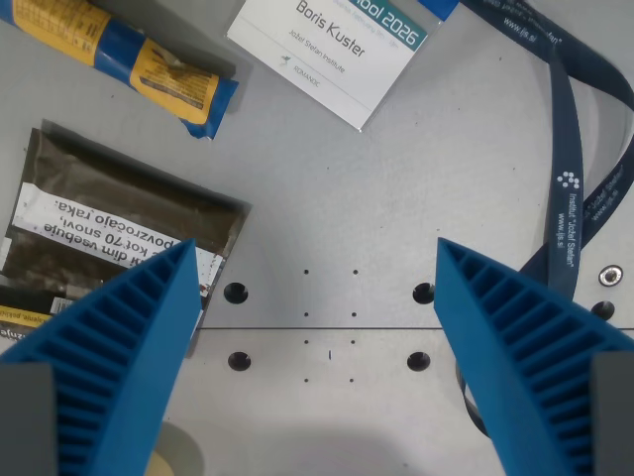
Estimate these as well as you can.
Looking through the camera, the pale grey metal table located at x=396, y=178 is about 40.9 centimetres away.
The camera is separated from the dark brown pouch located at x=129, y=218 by 41.2 centimetres.
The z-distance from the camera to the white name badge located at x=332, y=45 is 37.3 centimetres.
